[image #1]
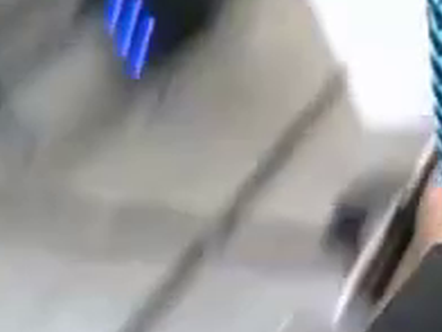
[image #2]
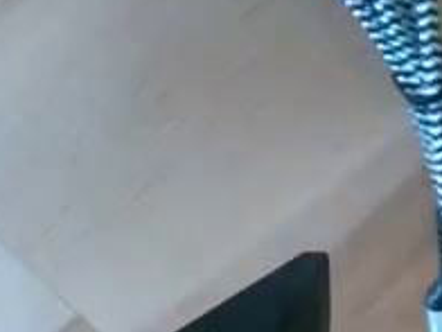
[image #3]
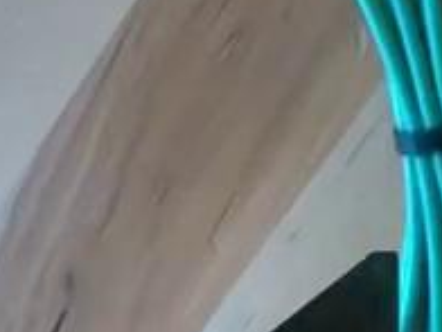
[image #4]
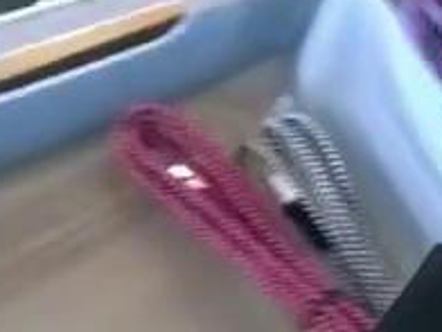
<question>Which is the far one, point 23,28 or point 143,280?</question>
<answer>Point 143,280.</answer>
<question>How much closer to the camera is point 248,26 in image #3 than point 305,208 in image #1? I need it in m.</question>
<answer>2.2 meters.</answer>
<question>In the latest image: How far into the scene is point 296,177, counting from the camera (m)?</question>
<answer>0.2 meters.</answer>
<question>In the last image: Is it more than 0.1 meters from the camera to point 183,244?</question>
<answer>Yes.</answer>
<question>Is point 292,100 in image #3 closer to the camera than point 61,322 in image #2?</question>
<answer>Yes.</answer>
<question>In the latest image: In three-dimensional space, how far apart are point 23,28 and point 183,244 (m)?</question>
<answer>0.1 meters.</answer>
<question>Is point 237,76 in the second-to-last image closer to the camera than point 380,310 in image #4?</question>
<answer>Yes.</answer>
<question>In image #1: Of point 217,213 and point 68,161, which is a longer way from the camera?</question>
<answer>Point 68,161.</answer>
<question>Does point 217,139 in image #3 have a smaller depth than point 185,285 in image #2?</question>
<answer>Yes.</answer>
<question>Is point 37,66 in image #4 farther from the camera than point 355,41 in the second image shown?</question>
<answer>Yes.</answer>
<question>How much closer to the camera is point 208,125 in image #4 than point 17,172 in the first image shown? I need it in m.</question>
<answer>3.3 meters.</answer>
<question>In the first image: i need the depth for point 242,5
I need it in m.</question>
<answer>4.1 meters.</answer>
